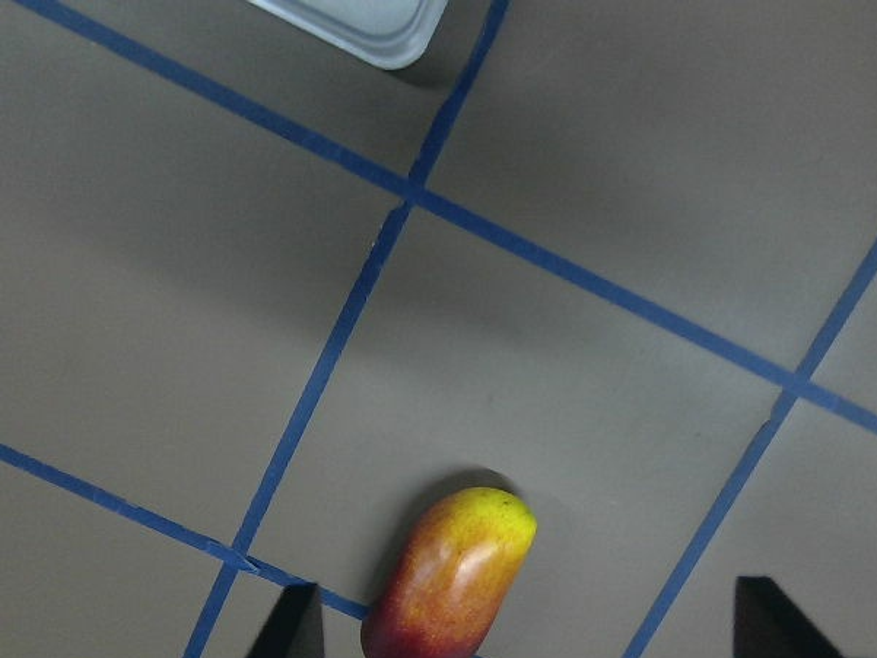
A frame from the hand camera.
Q: From fingertips to the mango, what's the distance? Spell it out.
A: eight inches
